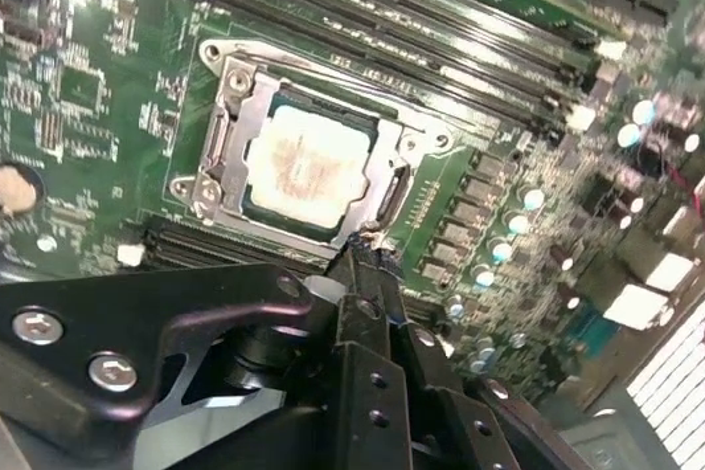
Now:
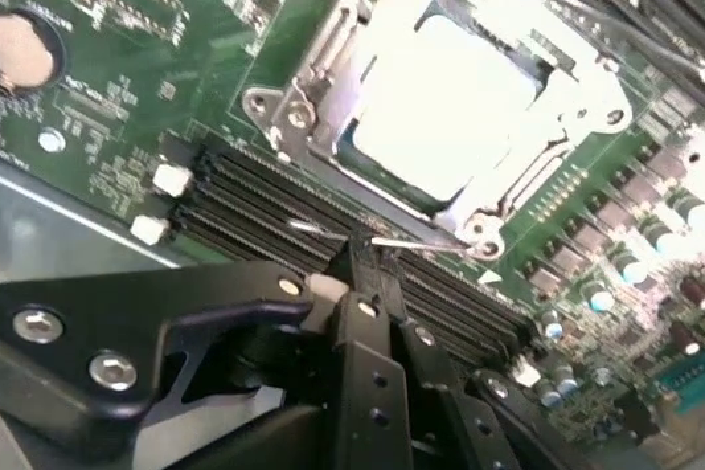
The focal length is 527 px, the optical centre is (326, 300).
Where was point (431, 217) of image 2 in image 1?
[329, 242]
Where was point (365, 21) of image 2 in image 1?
[236, 118]
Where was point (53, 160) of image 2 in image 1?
[51, 257]
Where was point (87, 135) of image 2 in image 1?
[70, 234]
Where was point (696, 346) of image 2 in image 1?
[576, 300]
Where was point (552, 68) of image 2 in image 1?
[378, 119]
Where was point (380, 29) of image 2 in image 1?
[246, 122]
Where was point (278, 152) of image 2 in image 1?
[203, 219]
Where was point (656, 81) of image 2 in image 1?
[463, 110]
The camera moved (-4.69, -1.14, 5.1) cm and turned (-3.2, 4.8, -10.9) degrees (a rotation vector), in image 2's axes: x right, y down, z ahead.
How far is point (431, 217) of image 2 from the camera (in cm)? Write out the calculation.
Match in image 1: (329, 242)
Lens distortion: small
With the camera's turn undone = (329, 242) rotated by (3.2, -4.8, 10.9) degrees = (299, 209)
Shift in x = 299 − 431 = -132 px
Pixels from centre = 299 − 326 = -27 px
Depth = (focal length × move right − pixels from centre × move ahead) / shift = (527 × (-4.69) − (-27) × 5.1) / (-132) = (-2471.63 − (-137.7)) / (-132) = -2333.93 / (-132) = 17.7 cm
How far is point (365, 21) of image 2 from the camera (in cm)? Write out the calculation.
Match in image 1: (236, 118)
Lens distortion: small
With the camera's turn undone = (236, 118) rotated by (3.2, -4.8, 10.9) degrees = (228, 63)
Shift in x = 228 − 365 = -137 px
Pixels from centre = 228 − 326 = -98 px
Depth = (focal length × move right − pixels from centre × move ahead) / shift = (527 × (-4.69) − (-98) × 5.1) / (-137) = (-2471.63 − (-499.8)) / (-137) = -1971.83 / (-137) = 14.4 cm
